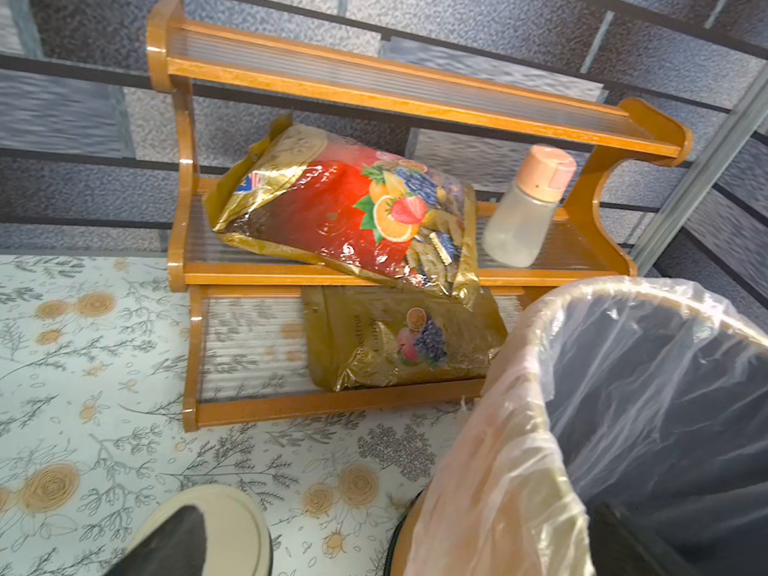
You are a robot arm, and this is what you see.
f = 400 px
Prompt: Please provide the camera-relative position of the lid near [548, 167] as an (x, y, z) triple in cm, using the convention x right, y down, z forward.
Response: (14.8, -11.4, 37.5)

